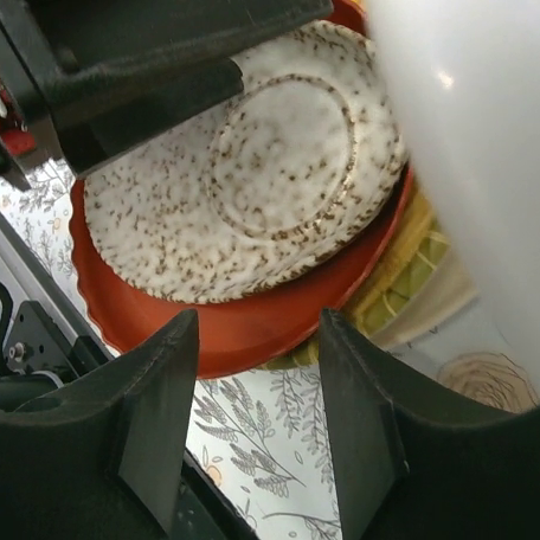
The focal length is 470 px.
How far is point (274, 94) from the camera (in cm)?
18.9
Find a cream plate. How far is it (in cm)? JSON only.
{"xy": [250, 193], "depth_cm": 18.7}
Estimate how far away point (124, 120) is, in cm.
18.2
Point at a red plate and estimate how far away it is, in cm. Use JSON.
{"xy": [246, 332], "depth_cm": 18.4}
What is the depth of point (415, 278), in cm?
15.3
